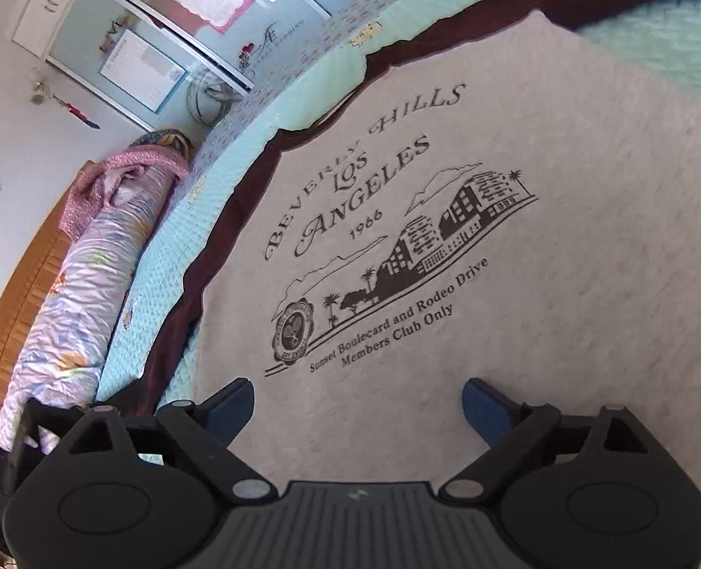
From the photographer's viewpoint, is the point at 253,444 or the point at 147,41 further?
the point at 147,41

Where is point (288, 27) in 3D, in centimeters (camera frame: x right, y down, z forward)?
(-39.3, -159.8, 181.3)

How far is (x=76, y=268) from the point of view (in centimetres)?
89.3

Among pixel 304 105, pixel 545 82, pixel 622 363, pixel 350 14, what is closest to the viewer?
pixel 622 363

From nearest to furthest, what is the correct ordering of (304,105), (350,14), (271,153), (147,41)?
(271,153) < (304,105) < (350,14) < (147,41)

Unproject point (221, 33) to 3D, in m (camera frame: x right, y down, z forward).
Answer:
(-0.826, -1.595, 1.781)

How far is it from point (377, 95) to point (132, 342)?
65.3 cm

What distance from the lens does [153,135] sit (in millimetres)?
1352

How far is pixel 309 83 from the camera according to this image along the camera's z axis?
628 mm

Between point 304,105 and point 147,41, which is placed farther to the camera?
point 147,41

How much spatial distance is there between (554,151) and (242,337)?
26.0cm

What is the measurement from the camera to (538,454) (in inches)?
2.68

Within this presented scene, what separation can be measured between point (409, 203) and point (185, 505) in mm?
203

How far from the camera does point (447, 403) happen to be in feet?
0.461

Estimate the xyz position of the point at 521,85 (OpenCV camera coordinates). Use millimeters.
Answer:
(110, -132, 192)

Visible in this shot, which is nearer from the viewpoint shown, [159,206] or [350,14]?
[350,14]

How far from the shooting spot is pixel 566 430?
0.073 meters

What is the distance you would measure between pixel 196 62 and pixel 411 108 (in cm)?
236.0

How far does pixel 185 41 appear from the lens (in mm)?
1776

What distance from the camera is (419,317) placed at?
6.80 inches

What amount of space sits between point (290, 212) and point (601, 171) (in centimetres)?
26.8

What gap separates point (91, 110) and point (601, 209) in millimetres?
2794

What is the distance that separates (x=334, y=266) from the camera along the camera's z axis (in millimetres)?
242
